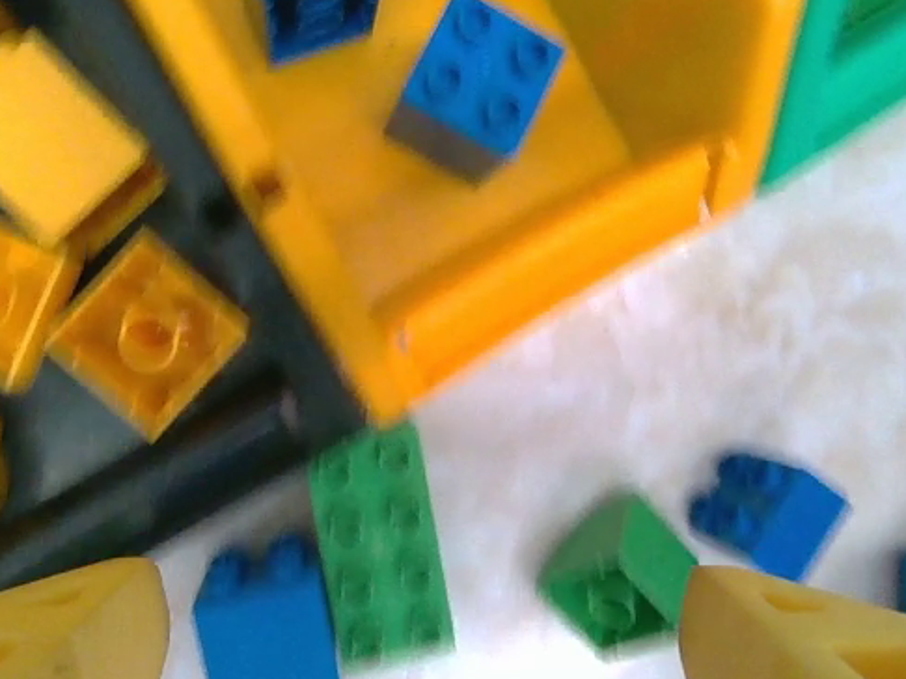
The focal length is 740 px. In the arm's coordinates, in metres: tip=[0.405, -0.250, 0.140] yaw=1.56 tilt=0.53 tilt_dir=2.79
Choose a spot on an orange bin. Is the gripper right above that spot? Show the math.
Orange bin: at (543, 260)
Going straight down, the gripper lands at: (350, 478)
Error right in the image ≈ 0.043 m
Error up in the image ≈ 0.054 m
Image right, in the arm's axes = (cos(yaw), sin(yaw)) = (cos(1.56), sin(1.56)) = (0.011, 1.000)
Image up, in the arm's axes = (-sin(yaw), cos(yaw)) = (-1.000, 0.011)
Move = error right * image right + error up * image up = 0.043 * (0.011, 1.000) + 0.054 * (-1.000, 0.011) = (-0.054, 0.044) m
Goal = tip + move = (0.405, -0.250) + (-0.054, 0.044) = (0.351, -0.206) m
Distance to move = sqrt((-0.054)^2 + 0.044^2) = 0.070 m
Lined up (within 0.02 m)? 0.070 >= 0.02, so no
